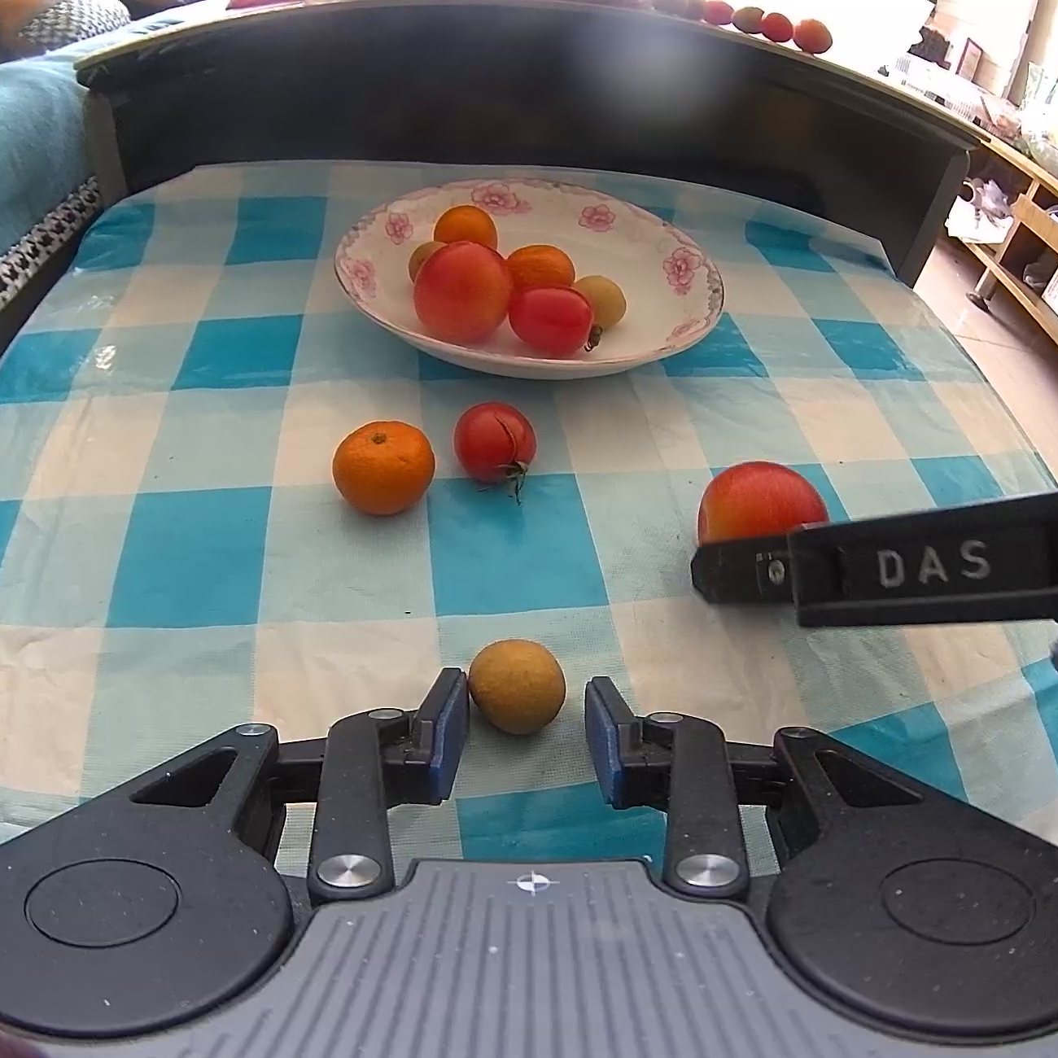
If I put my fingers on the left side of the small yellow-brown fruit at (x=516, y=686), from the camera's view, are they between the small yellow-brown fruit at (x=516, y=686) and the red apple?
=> no
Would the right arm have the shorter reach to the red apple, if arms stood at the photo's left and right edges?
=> yes
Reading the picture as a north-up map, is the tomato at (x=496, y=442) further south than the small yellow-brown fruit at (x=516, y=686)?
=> no
